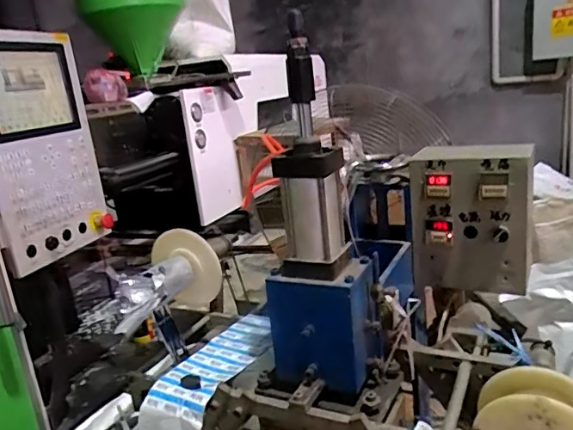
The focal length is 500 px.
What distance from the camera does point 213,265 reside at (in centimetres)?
82.1

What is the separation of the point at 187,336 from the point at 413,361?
1.278ft

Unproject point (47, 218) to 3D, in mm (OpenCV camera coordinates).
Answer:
(-513, 6, 1076)

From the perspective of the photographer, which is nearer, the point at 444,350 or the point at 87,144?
the point at 444,350

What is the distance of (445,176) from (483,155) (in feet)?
0.27

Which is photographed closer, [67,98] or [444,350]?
[444,350]

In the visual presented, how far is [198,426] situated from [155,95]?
5.193 feet

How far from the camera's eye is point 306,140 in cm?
63.0

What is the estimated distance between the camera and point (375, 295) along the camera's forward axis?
692 mm

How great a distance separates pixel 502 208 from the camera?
84.7 centimetres

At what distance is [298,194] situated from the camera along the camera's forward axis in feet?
2.18

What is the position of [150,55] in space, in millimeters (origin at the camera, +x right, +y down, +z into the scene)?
(-573, -671, 2104)

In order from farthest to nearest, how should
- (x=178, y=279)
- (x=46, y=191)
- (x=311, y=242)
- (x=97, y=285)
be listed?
(x=97, y=285) > (x=46, y=191) > (x=178, y=279) > (x=311, y=242)

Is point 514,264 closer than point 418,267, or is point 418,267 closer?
point 514,264

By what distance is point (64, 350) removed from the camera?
1.52 metres

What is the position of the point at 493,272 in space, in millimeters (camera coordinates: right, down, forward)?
(366, 101, 885)

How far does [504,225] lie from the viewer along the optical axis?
33.59 inches

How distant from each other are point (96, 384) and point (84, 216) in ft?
1.55

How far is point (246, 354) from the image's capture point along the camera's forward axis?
31.49 inches

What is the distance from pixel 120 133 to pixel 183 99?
284 mm

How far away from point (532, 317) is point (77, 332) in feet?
5.24

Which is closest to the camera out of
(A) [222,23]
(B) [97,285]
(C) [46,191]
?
(C) [46,191]

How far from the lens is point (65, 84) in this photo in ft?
3.78
